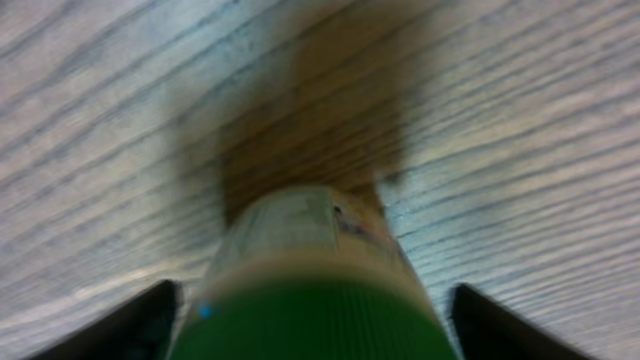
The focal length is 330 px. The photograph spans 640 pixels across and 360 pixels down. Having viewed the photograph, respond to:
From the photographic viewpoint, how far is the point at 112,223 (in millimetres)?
124

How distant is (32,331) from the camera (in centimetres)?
15.1

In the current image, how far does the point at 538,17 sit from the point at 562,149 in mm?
46

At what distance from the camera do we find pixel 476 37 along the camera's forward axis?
0.314 feet

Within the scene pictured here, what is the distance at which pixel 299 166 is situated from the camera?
11.4cm

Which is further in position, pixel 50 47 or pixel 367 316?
pixel 50 47

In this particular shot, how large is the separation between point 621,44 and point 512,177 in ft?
0.161

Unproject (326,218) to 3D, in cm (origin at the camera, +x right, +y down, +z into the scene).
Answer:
(0.3, 1.2, 9.4)

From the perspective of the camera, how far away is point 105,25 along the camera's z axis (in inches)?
3.66

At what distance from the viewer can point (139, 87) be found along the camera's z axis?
0.101 metres

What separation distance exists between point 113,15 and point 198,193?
2.38 inches

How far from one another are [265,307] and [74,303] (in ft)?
0.426

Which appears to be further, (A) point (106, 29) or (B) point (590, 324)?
(B) point (590, 324)

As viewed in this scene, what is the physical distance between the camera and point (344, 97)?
0.339ft

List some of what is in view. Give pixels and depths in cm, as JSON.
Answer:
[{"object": "jar", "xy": [311, 270], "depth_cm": 7.1}]

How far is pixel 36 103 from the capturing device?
103mm

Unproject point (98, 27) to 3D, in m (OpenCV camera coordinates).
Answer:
(-0.064, -0.044, 0.093)

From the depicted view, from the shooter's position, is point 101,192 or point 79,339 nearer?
point 79,339
